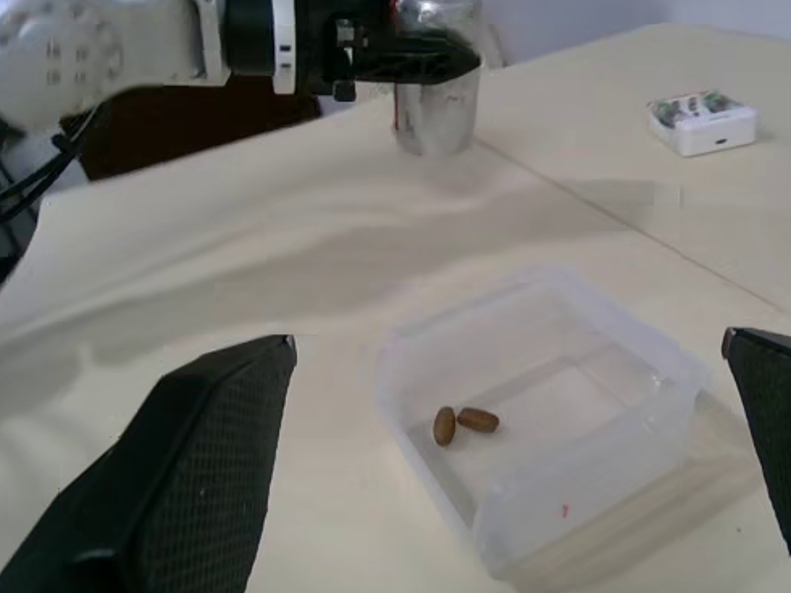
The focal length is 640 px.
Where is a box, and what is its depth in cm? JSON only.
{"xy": [590, 388], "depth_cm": 29.1}
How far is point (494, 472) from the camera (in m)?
0.259
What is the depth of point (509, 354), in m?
0.318
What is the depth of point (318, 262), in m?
0.432
